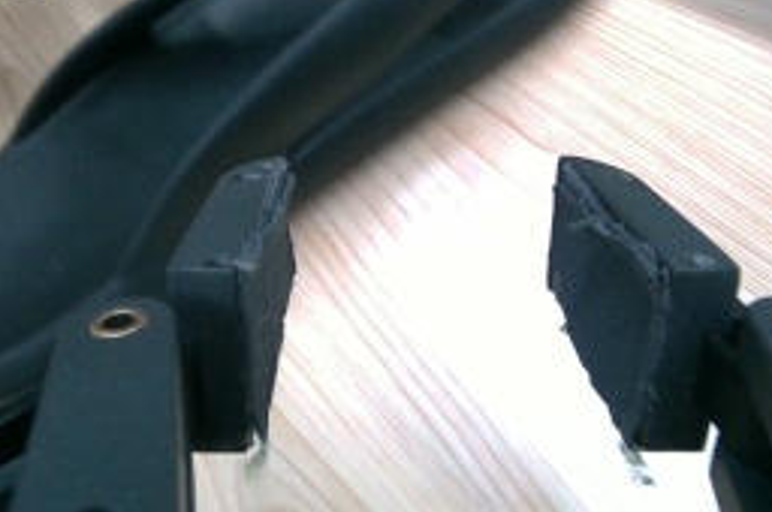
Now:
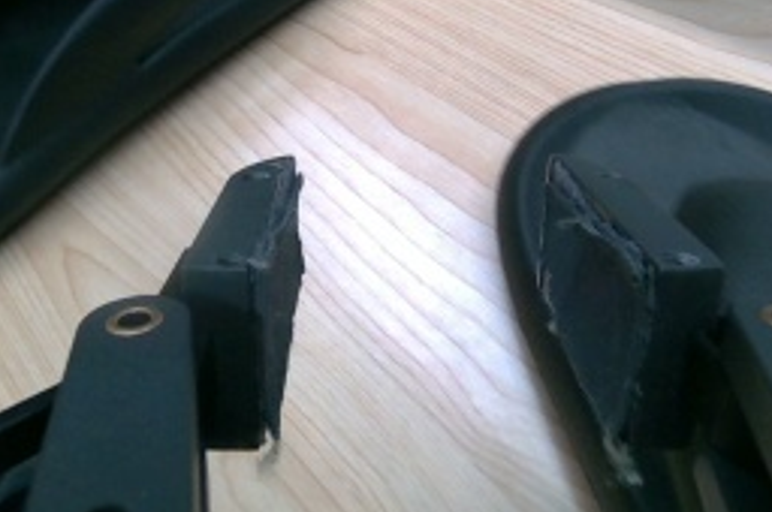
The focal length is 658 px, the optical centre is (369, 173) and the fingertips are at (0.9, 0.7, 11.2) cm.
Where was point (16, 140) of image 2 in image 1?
[146, 240]
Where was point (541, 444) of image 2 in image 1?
out of view
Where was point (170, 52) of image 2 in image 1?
[328, 141]
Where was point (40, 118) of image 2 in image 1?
[172, 221]
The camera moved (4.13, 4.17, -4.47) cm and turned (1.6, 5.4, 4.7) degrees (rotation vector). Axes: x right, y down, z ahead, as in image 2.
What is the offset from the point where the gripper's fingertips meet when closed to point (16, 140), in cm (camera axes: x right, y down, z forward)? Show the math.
In image 1: (146, 240)
Lens distortion: small
Corrected for the turn = (146, 240) rotated by (-1.6, -5.4, -4.7) degrees = (81, 283)
Shift in y = 283 − 140 = 143 px
Pixels from centre = 283 − 173 = 110 px
Depth = (focal length × move down − pixels from centre × move ahead) ÷ shift = (658 × 4.17 − 110 × (-4.47)) ÷ 143 = (2743.86 − (-491.7)) ÷ 143 = 3235.56 ÷ 143 = 22.6 cm
Right of the camera = (x − centre x) × depth ÷ focal length = (16 − 369) × 22.6 ÷ 658 = -12.1 cm
Down from the camera = (y − centre y) × depth ÷ focal length = (140 − 173) × 22.6 ÷ 658 = -1.1 cm
From the fingertips = (right, down, depth) − fingertips = (-12.1, -1.1, 22.6) − (0.9, 0.7, 11.2) = (-13.0, -1.8, 11.4) cm
Would the fingertips close on that exact spot? no
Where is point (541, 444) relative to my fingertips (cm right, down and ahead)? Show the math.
In image 1: out of view, so can't triangulate
Depth ≈ 16.4 cm
Right of the camera = (x − centre x) × depth ÷ focal length = (541 − 369) × 16.4 ÷ 658 = 4.3 cm
Down from the camera = (y − centre y) × depth ÷ focal length = (444 − 173) × 16.4 ÷ 658 = 6.8 cm
From the fingertips = (right, down, depth) − fingertips = (4.3, 6.8, 16.4) − (0.9, 0.7, 11.2) = (3.4, 6.1, 5.2) cm
Would the fingertips close on that exact spot? no
